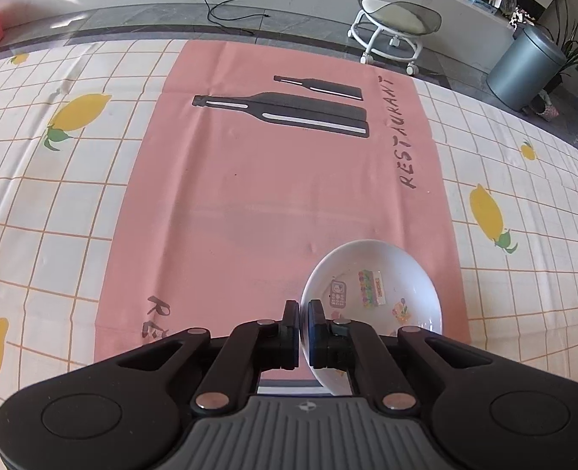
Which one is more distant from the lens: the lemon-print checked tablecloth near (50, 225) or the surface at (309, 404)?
the lemon-print checked tablecloth near (50, 225)
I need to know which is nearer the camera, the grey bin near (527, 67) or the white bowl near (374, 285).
the white bowl
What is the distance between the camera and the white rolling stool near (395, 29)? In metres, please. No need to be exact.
0.88 m
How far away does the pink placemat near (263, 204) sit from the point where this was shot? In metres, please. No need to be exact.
0.25 m
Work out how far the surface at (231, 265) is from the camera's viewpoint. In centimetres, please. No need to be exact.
22 cm
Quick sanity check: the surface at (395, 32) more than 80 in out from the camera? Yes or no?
no
